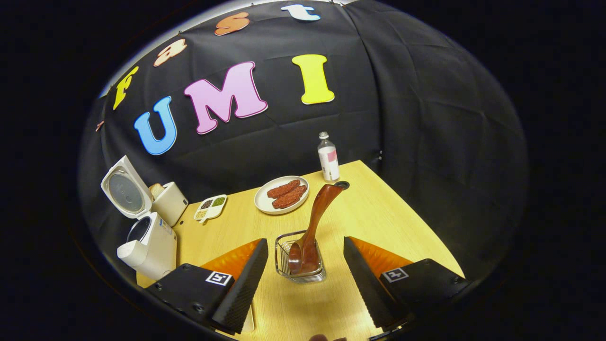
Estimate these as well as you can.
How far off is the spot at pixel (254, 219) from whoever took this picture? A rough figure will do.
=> 453 millimeters
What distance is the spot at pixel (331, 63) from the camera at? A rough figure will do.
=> 542 millimeters
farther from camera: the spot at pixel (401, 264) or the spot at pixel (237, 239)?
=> the spot at pixel (237, 239)
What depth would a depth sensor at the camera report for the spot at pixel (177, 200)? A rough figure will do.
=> 558 millimeters
